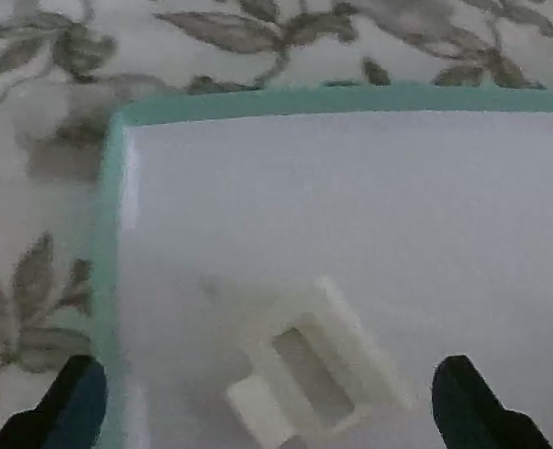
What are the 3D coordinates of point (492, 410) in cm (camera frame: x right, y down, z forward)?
(4.1, 3.5, 8.5)

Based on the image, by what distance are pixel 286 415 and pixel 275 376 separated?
0.01 m

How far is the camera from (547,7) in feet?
0.84

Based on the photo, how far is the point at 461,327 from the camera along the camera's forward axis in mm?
185

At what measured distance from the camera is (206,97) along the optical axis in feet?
0.60

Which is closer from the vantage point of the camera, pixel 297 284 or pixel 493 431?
pixel 493 431

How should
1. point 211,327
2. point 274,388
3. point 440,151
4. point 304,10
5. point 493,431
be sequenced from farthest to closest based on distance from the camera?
point 304,10 → point 440,151 → point 211,327 → point 274,388 → point 493,431

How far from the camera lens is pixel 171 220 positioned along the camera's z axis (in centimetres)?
19.3

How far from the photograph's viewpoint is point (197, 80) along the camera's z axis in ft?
0.72

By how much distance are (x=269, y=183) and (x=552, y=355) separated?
5.38 inches

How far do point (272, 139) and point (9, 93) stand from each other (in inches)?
5.06

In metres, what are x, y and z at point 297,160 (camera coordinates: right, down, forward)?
(0.008, -0.025, 0.203)

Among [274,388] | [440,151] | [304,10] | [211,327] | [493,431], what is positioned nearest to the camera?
[493,431]

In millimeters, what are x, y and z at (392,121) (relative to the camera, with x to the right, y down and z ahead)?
(48, -42, 205)

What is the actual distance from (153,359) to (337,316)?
0.227ft

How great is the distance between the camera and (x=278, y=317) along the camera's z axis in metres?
0.16

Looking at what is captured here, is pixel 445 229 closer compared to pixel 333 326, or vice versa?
pixel 333 326

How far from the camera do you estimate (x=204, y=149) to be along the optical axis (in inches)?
7.94

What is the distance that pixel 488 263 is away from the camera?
0.638ft

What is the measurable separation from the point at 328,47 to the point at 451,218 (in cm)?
9.8

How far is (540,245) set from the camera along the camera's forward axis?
7.82 inches

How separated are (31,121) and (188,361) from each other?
0.13 meters

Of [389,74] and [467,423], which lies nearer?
[467,423]
